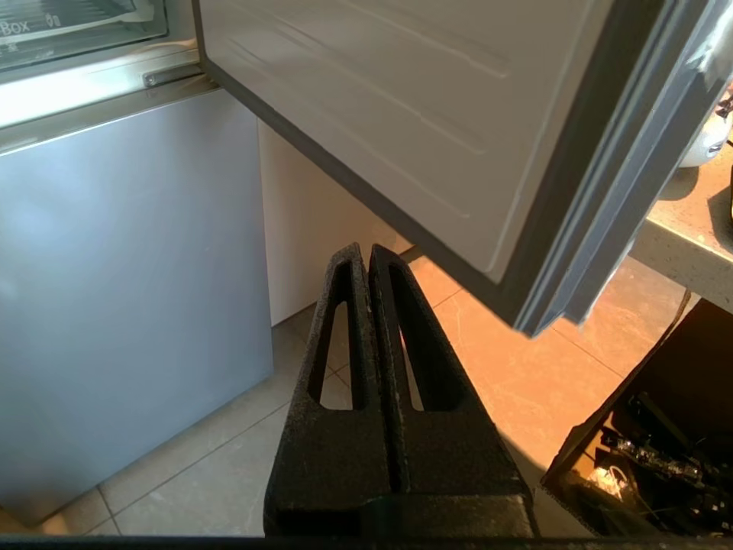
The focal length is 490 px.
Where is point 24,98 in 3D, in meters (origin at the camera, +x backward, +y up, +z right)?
(-0.583, 0.220, -0.428)

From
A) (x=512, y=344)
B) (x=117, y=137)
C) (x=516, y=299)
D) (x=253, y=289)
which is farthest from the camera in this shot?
(x=512, y=344)

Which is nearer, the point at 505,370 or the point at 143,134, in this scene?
the point at 143,134

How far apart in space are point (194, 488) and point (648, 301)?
135.5 cm

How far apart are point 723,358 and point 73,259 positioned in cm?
116.1

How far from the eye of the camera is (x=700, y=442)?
110.1 cm

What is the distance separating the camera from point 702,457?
1.090 metres

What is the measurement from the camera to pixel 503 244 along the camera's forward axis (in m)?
0.371

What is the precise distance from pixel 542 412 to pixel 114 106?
3.691 ft

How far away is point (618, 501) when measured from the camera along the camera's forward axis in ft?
3.515

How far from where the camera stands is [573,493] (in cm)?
105.8

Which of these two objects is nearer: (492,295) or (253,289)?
(492,295)

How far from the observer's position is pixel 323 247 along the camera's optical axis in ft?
3.948

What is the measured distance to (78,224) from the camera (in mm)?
653

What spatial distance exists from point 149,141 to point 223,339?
473 mm

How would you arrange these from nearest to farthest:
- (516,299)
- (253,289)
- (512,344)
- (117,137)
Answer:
(516,299) < (117,137) < (253,289) < (512,344)

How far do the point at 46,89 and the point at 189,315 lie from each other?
1.463 feet

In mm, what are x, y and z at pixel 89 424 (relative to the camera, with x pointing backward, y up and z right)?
(-884, -278, -517)

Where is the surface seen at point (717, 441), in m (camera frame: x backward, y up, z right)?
(-1.093, -0.344, 0.722)

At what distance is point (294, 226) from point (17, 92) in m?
0.590

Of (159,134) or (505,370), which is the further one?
(505,370)

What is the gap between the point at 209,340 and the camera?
0.985 m

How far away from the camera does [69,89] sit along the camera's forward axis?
613 mm
